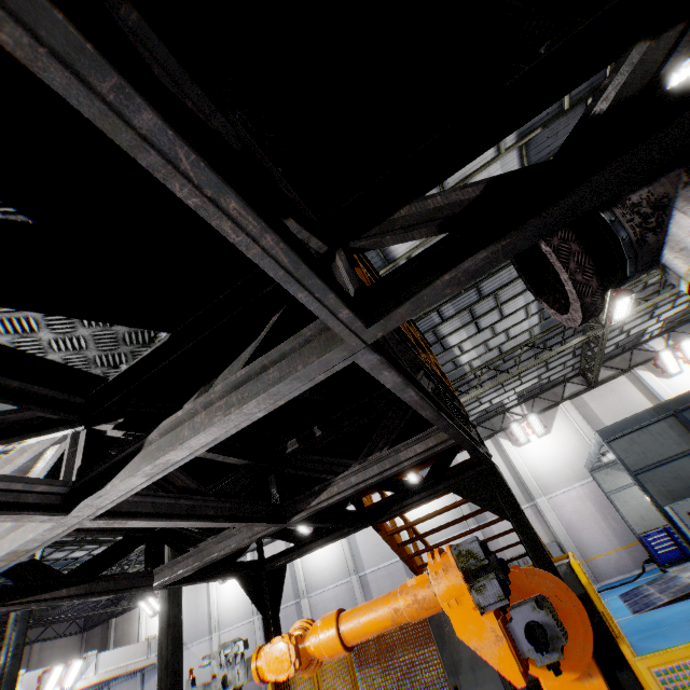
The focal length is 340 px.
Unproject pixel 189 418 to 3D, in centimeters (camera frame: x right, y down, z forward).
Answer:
(-82, 39, 181)

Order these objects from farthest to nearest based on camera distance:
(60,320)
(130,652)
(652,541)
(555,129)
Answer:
(130,652), (652,541), (555,129), (60,320)

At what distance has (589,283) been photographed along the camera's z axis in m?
1.30

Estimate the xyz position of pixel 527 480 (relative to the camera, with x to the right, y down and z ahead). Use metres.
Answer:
(10.08, 7.46, 19.03)

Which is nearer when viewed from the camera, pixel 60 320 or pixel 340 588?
pixel 60 320

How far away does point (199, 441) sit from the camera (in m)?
1.73

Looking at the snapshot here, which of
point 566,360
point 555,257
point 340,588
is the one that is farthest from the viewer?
point 340,588

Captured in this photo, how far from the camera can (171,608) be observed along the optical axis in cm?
907

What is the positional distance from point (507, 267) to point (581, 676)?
10.6m

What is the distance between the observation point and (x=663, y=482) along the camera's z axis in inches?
377

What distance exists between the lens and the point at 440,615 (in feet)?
15.8

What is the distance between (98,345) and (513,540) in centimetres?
2204

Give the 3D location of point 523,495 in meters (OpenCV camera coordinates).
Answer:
(9.84, 8.30, 19.03)

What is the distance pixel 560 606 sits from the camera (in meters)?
1.57

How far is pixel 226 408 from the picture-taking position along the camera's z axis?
5.60ft

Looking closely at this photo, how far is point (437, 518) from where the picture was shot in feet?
67.8

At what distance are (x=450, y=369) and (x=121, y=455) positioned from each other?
14.3 meters

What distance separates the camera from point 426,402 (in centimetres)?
220

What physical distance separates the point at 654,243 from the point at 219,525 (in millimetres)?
3328

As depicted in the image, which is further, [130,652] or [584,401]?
[130,652]

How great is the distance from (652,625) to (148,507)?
1273 cm

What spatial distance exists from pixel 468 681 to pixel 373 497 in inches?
772

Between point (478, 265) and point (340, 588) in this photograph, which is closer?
point (478, 265)
